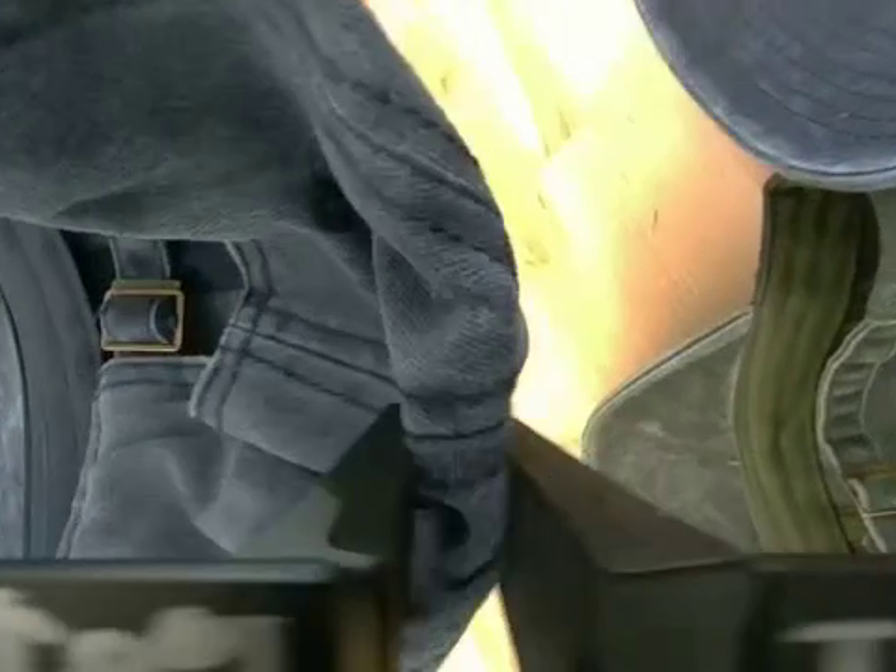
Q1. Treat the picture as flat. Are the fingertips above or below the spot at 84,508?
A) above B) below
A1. A

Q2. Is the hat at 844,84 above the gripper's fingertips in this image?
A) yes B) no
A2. A

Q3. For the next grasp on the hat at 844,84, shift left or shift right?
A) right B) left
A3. A

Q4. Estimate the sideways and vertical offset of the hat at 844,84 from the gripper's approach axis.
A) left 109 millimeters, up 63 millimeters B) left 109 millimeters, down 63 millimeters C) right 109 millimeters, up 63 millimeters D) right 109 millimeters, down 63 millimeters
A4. C

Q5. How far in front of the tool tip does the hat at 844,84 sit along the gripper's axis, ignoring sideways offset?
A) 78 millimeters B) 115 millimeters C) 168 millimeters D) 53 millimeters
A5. A

